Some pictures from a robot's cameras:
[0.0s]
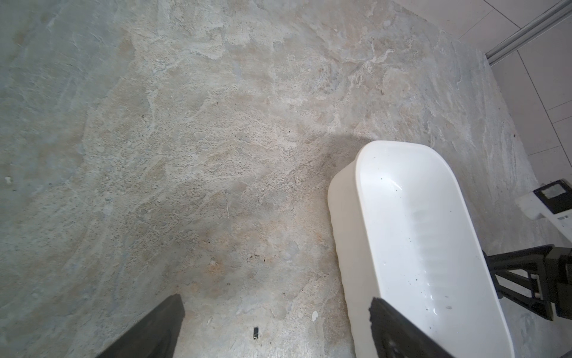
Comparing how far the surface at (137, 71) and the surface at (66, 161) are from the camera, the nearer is the surface at (66, 161).
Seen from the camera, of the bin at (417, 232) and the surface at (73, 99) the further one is the bin at (417, 232).
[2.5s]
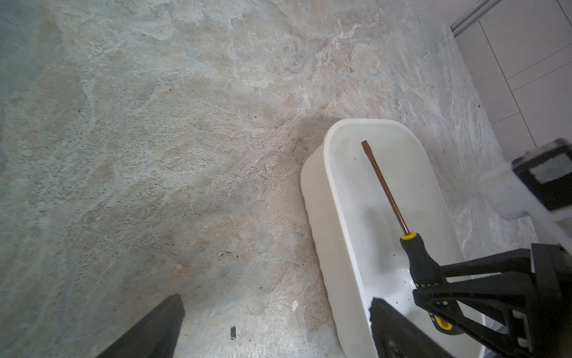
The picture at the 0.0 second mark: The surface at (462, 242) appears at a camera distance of 25 centimeters.
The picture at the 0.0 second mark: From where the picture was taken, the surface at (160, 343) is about 7 centimeters away.
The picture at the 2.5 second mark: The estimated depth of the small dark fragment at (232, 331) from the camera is 17 centimeters.
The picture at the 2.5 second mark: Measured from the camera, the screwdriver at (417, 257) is 20 centimeters away.
